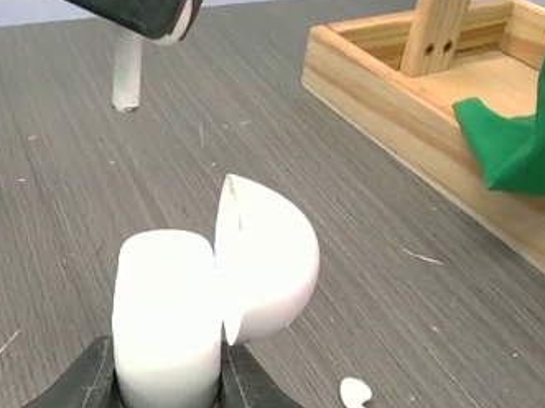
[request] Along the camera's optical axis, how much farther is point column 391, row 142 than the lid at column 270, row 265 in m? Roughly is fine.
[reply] 0.39 meters
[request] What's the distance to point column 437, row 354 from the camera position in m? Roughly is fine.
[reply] 0.35 meters
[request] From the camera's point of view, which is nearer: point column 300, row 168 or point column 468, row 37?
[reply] point column 300, row 168
